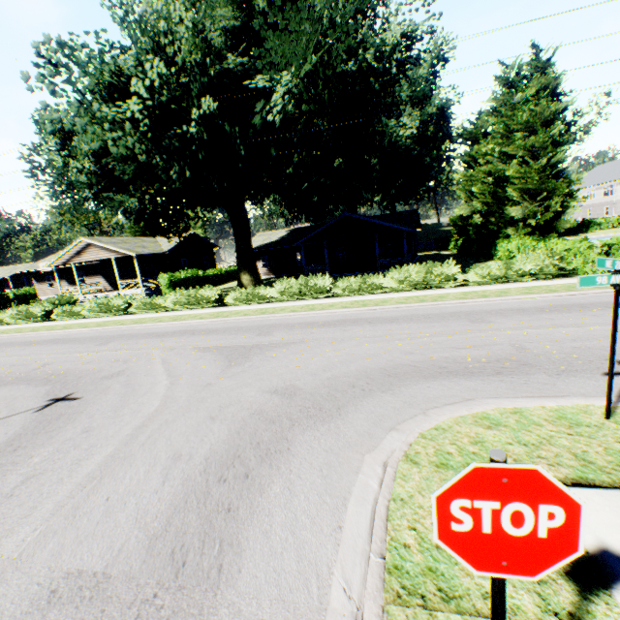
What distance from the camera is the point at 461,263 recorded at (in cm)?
2870

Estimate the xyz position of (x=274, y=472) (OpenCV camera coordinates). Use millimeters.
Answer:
(-536, 2460, 4699)

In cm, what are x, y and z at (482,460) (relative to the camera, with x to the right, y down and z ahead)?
(240, 209, 430)

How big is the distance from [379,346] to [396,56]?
17.5 meters

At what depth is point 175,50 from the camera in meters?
15.6

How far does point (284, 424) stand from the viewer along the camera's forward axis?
5934mm

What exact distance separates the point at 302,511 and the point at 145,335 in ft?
45.1

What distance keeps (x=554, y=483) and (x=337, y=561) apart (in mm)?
3052

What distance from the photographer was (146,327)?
17047mm

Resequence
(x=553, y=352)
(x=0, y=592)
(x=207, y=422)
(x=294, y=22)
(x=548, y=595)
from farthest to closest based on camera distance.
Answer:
(x=294, y=22) → (x=553, y=352) → (x=207, y=422) → (x=0, y=592) → (x=548, y=595)

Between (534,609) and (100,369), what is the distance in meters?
12.2

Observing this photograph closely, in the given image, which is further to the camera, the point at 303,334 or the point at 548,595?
the point at 303,334

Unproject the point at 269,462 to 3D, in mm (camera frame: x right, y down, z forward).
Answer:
(-639, 2426, 4930)

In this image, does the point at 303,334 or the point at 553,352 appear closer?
the point at 553,352

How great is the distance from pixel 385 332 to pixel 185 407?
6774 millimetres

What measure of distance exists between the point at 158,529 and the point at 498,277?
17754 millimetres

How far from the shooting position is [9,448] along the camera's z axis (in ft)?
20.8

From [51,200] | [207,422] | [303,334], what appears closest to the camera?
[207,422]

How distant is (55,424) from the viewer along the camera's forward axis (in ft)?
23.3

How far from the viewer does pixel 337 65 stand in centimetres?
1384

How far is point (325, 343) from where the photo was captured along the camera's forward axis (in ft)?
34.4

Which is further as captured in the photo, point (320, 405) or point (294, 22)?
point (294, 22)

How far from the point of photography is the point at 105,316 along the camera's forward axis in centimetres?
2217
